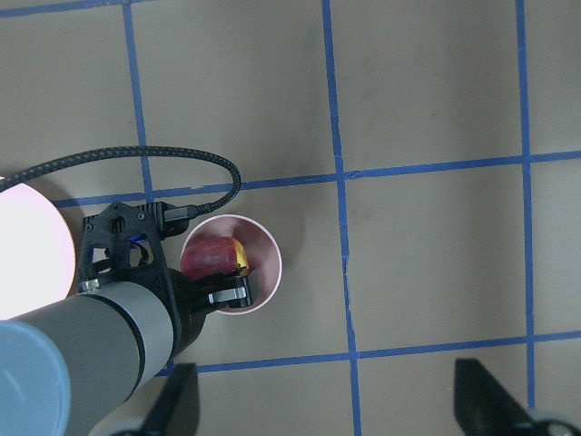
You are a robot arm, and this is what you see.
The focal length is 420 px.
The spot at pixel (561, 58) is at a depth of 513 mm.
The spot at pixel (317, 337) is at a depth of 555 mm.
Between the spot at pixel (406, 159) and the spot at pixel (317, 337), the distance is 257 mm.
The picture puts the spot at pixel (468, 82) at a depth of 516 mm.
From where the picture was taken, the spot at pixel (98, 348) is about 225 mm away.
